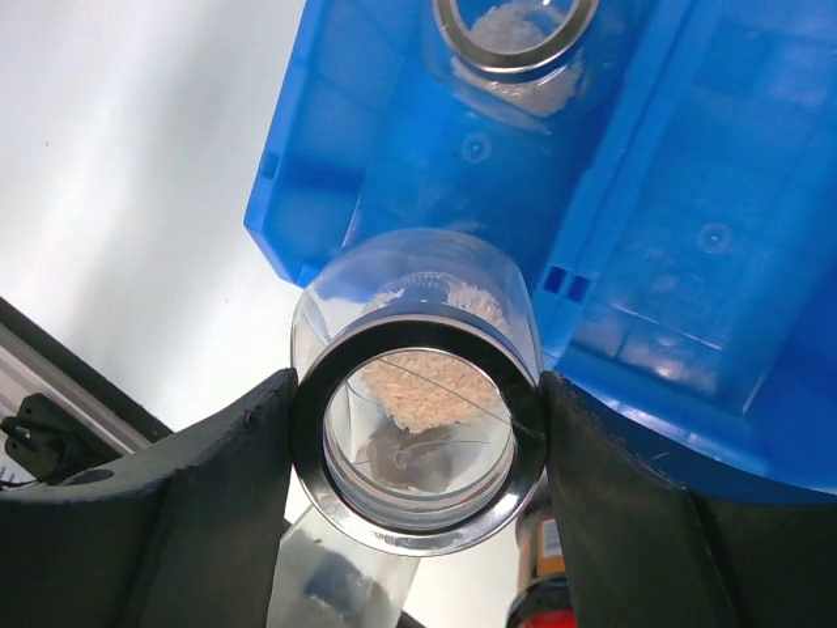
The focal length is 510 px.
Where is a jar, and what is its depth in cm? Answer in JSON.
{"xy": [416, 431], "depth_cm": 14.3}
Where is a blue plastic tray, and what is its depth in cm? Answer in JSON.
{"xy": [672, 247], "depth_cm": 30.5}
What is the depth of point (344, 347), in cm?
12.7
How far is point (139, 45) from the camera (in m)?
0.360
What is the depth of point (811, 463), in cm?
23.7
